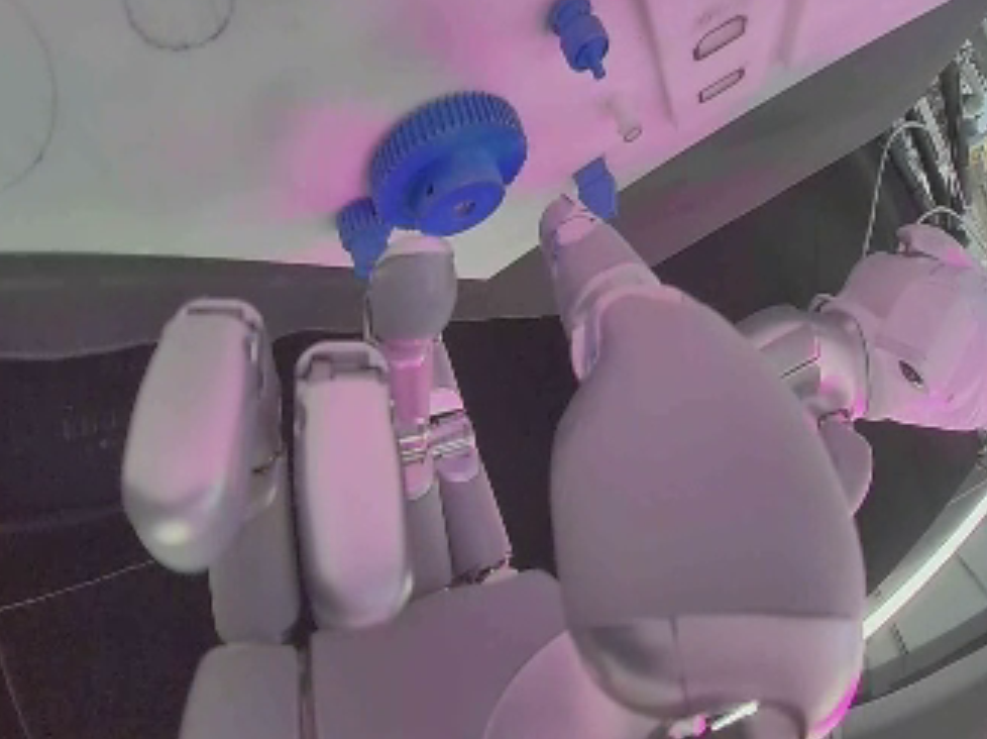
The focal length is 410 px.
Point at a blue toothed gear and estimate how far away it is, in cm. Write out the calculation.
Location: (443, 171)
Opposite edges: (376, 202), (522, 129)
Size in the image = √((522 − 376)² + (202 − 129)²) = 163 px
Real size ≈ 5.6 cm
Distance from the camera = focal length × real size / size in the image = 410 × 5.6 / 163 = 14.1 cm
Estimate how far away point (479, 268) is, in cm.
30.1
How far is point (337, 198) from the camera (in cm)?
14.7
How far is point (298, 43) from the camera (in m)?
0.081
